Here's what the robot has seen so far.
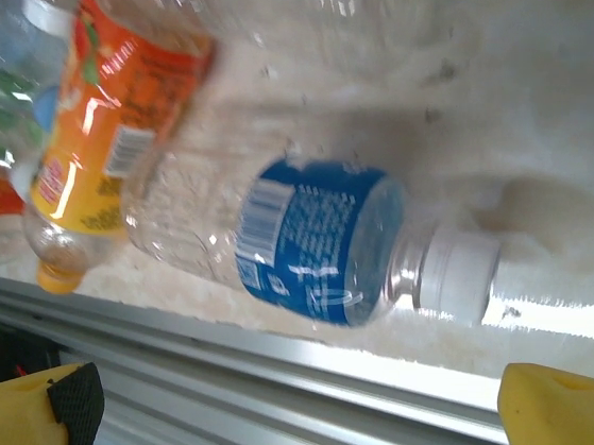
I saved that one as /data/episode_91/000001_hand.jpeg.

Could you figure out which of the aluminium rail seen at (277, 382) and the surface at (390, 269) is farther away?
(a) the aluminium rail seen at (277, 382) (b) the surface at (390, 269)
a
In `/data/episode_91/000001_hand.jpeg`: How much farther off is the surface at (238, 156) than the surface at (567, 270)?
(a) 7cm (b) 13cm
a
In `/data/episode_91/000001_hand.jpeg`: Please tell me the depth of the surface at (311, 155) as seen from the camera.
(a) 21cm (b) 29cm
a
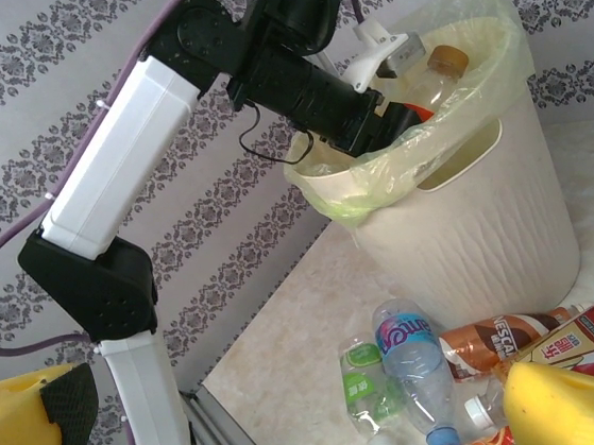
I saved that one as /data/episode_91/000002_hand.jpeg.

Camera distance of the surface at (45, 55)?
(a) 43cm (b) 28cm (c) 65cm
c
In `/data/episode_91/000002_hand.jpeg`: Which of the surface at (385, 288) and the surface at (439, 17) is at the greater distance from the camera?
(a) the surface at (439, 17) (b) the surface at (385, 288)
b
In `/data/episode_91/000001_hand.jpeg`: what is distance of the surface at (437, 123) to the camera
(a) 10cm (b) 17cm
b
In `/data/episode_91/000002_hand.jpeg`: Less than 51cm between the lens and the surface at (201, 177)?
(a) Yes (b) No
b
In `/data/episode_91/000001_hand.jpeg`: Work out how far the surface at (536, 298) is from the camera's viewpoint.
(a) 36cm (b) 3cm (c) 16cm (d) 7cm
c
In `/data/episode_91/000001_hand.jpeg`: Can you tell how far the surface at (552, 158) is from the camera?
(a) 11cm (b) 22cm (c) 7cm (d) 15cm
d
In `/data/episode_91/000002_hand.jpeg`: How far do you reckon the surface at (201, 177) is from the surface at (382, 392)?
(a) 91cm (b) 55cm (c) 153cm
b
